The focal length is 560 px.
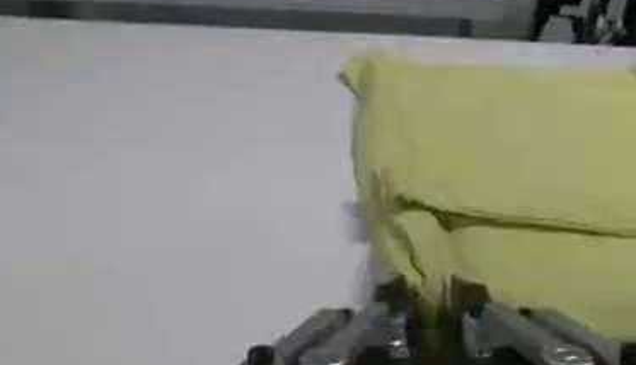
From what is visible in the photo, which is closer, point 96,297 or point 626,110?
point 96,297

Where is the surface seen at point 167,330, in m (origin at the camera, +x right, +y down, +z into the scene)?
(-0.053, 0.052, 0.212)

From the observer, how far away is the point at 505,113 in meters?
0.367

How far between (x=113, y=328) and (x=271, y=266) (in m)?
0.062

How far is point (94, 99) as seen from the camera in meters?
0.382

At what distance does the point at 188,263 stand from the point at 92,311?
0.128 feet

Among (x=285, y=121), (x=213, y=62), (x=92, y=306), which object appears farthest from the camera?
(x=213, y=62)

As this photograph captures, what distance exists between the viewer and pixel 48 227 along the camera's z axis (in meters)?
0.264

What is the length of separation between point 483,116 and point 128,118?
223mm

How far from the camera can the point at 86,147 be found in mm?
327

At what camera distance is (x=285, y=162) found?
0.314m

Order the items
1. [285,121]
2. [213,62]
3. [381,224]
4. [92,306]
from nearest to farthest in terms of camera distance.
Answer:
1. [92,306]
2. [381,224]
3. [285,121]
4. [213,62]

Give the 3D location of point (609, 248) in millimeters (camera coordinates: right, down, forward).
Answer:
(137, 31, 249)

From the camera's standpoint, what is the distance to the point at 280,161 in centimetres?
31.5

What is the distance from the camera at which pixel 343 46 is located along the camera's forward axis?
1.593 feet

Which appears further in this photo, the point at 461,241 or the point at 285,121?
the point at 285,121

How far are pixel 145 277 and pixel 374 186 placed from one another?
112mm

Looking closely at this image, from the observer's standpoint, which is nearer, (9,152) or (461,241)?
(461,241)

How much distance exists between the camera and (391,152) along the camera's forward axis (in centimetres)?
31.4

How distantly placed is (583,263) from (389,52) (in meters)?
0.282

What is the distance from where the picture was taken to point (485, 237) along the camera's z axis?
0.256 metres

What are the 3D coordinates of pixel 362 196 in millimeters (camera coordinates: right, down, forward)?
(23, 7, 285)

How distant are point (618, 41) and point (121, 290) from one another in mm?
1053
